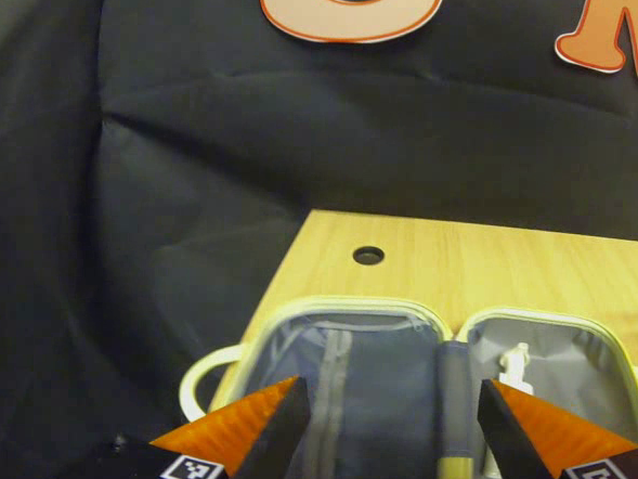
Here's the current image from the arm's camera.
Taking depth into account, what's the distance between the point at (226, 340) and the point at (310, 453)?
A) 58.5 inches
B) 26.7 inches
C) 5.6 inches
D) 12.2 inches
B)

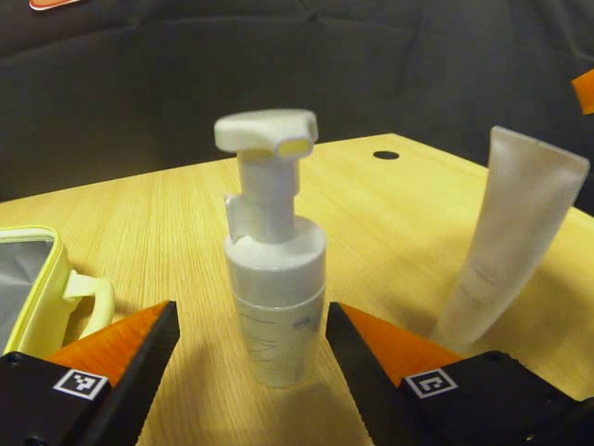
Taking depth into account, what's the distance between the point at (372, 309) and the point at (148, 382)?
A) 7.6 inches
B) 12.5 inches
A)

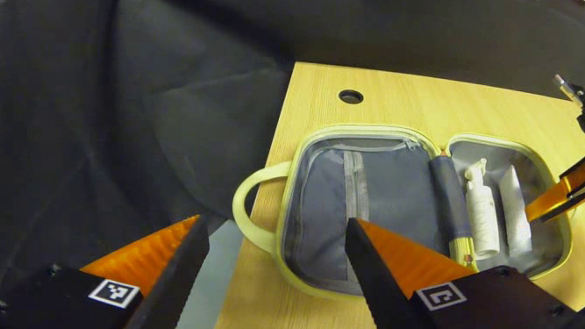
Taking depth into account, what's the distance between the point at (387, 286) and the point at (426, 219)?
A) 11.9 inches
B) 18.9 inches
C) 30.1 inches
A)

